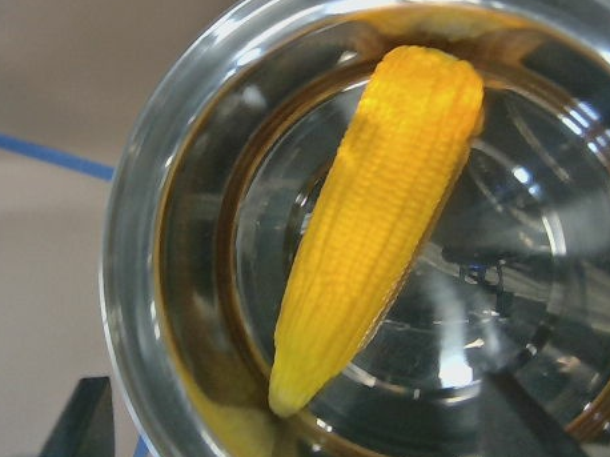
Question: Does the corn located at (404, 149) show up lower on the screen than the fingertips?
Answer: No.

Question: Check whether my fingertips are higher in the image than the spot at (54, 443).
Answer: Yes.

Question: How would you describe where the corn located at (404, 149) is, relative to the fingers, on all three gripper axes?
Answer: Travel 5.4 cm right, 5.5 cm up and 10.2 cm forward.

